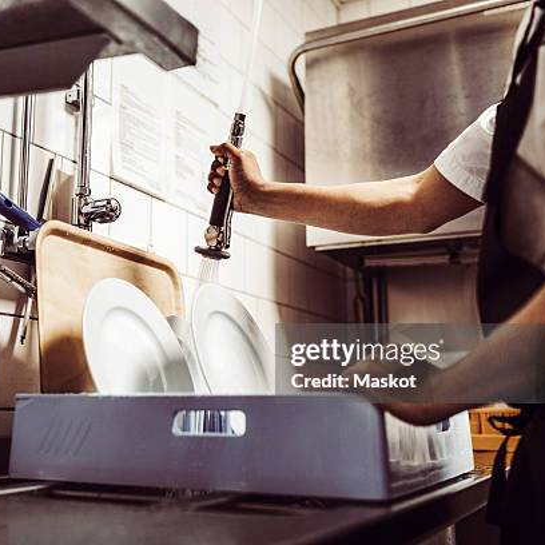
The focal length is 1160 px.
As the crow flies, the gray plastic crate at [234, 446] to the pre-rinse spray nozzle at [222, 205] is 0.61 m.
